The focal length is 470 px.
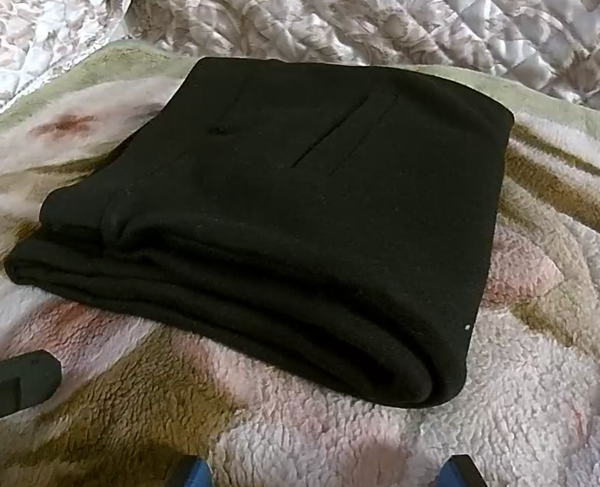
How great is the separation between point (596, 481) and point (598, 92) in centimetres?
35.6

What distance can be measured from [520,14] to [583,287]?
0.294m

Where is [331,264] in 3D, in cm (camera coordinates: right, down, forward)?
(0.8, 0.5, 12.1)

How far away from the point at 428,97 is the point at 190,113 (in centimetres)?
12.3

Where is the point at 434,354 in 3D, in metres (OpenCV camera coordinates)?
(0.033, 0.027, 0.111)

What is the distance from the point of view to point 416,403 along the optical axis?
0.119 meters

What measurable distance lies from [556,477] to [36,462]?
0.152 metres

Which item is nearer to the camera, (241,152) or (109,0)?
(241,152)

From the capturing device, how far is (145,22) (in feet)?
1.593

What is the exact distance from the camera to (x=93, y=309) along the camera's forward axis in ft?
0.584

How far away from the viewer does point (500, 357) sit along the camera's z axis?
5.39 inches

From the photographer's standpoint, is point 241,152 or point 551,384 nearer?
point 551,384

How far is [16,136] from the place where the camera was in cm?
33.6

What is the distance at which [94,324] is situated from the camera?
17.1 cm

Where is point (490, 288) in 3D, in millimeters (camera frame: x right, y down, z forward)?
(68, 14, 160)

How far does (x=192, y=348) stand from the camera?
14.4 centimetres

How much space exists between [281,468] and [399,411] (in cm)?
3.7

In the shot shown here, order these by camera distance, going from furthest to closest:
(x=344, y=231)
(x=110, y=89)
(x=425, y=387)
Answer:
(x=110, y=89) > (x=344, y=231) > (x=425, y=387)

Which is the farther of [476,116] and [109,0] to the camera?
[109,0]

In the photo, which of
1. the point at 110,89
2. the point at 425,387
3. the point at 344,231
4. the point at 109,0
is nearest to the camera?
the point at 425,387

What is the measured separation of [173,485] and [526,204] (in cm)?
19.4

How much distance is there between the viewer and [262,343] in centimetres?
13.8

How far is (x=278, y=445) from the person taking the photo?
0.118 m
